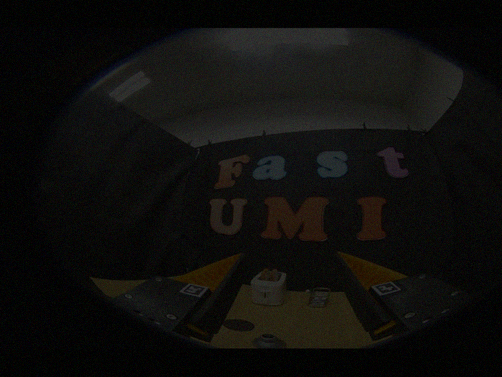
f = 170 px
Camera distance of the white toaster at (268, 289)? about 59.5 centimeters
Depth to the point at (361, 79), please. about 136.3 centimeters
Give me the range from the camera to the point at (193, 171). about 131.4 centimeters
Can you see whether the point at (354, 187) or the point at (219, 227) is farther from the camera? the point at (219, 227)
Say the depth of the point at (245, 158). about 118.8 centimeters
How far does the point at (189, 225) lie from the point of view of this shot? about 114.2 centimeters
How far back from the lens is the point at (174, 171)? about 120.8 centimeters
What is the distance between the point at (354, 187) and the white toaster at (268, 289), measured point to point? about 75.9 centimeters
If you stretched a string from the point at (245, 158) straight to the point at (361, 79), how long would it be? about 189.8 centimeters
